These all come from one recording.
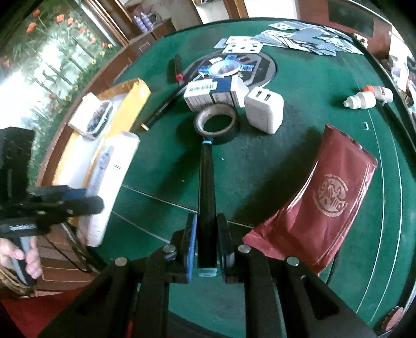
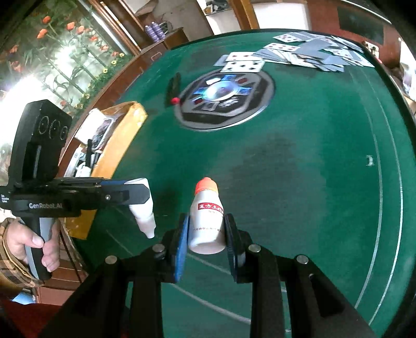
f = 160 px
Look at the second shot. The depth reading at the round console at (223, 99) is 24.7 cm.
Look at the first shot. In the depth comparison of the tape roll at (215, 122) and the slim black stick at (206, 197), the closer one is the slim black stick.
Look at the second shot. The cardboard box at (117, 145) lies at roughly 27.5 cm from the camera.
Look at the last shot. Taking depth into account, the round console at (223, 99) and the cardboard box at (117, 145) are 21.7 cm apart.
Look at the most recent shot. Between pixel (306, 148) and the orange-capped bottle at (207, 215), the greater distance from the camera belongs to pixel (306, 148).
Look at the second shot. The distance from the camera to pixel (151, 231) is 15.5 cm.
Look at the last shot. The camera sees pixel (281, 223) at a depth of 14.0 cm.
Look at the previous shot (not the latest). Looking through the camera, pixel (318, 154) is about 12.9 cm away.
